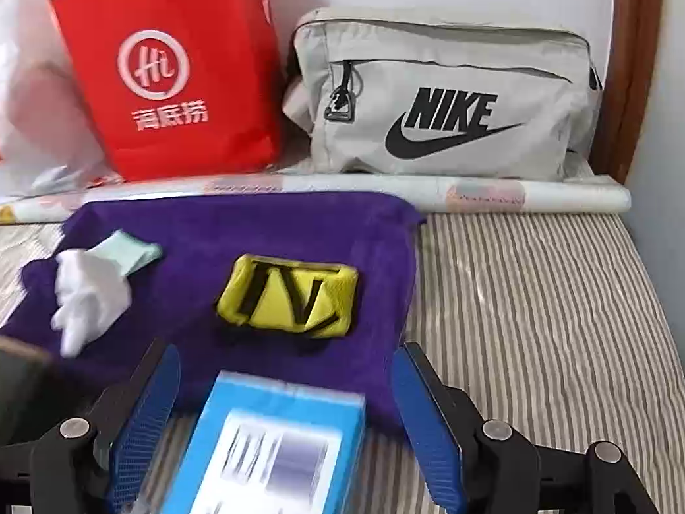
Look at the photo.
1. Going by the picture alone, is the grey Nike pouch @ (393, 91) up or down from the yellow pouch @ (290, 296)? Select one.
[A] down
[B] up
B
2. Which way, left or right, should the grey Nike pouch @ (393, 91) be dragged across the image to reach the yellow pouch @ (290, 296)?
[A] right
[B] left
B
